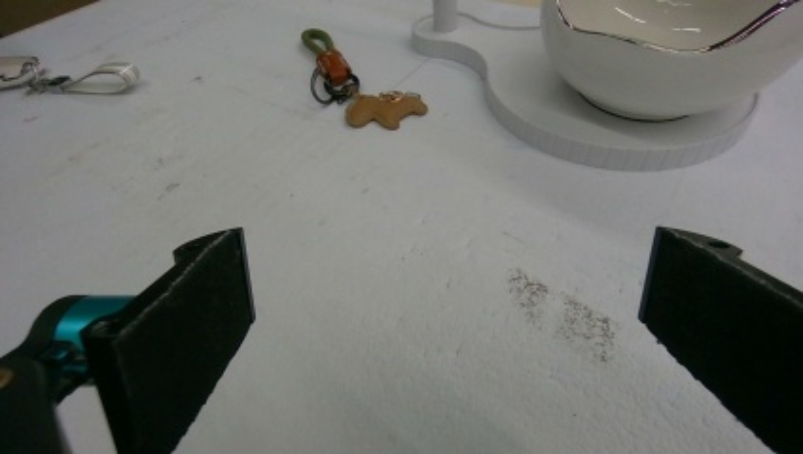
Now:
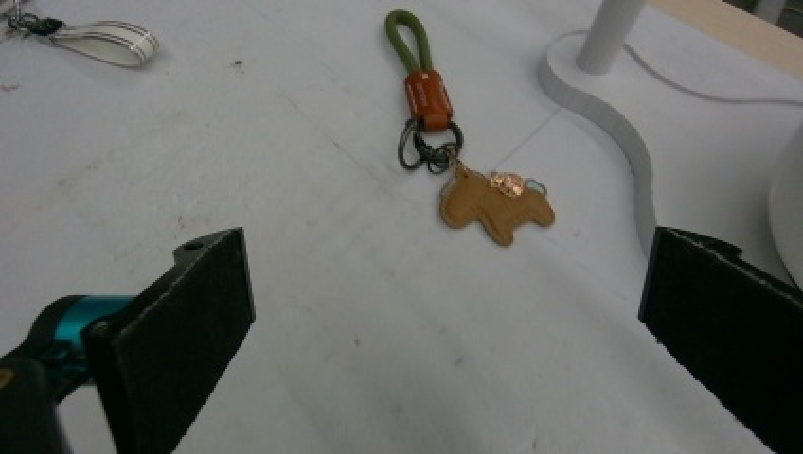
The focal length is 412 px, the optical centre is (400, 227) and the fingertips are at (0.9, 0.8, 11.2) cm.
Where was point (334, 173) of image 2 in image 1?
[271, 117]
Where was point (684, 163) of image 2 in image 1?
[510, 63]
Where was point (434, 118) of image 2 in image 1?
[337, 73]
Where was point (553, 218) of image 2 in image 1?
[427, 109]
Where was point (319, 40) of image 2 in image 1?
[256, 57]
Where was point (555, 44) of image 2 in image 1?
[418, 25]
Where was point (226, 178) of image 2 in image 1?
[193, 134]
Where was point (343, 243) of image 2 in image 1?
[280, 148]
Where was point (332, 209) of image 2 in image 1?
[270, 134]
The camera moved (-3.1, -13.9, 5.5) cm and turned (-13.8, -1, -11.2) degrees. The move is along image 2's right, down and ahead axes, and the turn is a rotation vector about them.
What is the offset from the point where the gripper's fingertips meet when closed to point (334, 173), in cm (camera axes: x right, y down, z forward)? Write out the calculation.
Match in image 1: (271, 117)
Lens distortion: small
With the camera's turn undone = (271, 117) rotated by (13.8, 1, 11.2) degrees = (302, -23)
Shift in y = -23 - 173 = -196 px
Pixels from centre = -23 - 227 = -250 px
Depth = (focal length * move down - pixels from centre * move ahead) / shift = (412 * (-13.9) - (-250) * 5.5) / (-196) = (-5726.8 - (-1375)) / (-196) = -4351.8 / (-196) = 22.2 cm
Right of the camera = (x - centre x) * depth / focal length = (334 - 400) * 22.2 / 412 = -3.6 cm
Down from the camera = (y - centre y) * depth / focal length = (173 - 227) * 22.2 / 412 = -2.9 cm
From the fingertips = (right, down, depth) - fingertips = (-3.6, -2.9, 22.2) - (0.9, 0.8, 11.2) = (-4.5, -3.7, 11.0) cm
Between the fingers? no
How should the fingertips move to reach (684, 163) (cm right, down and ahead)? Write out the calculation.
Match in image 1: (510, 63)
Lens distortion: small
With the camera's turn undone = (510, 63) rotated by (13.8, 1, 11.2) degrees = (578, -37)
Shift in y = -37 - 163 = -200 px
Pixels from centre = -37 - 227 = -264 px
Depth = (focal length * move down - pixels from centre * move ahead) / shift = (412 * (-13.9) - (-264) * 5.5) / (-200) = (-5726.8 - (-1452)) / (-200) = -4274.8 / (-200) = 21.4 cm
Right of the camera: about 14.9 cm
Down from the camera: about -3.4 cm
From the fingertips = (right, down, depth) - fingertips = (14.9, -3.4, 21.4) - (0.9, 0.8, 11.2) = (14.0, -4.2, 10.2) cm
Between the fingers? no
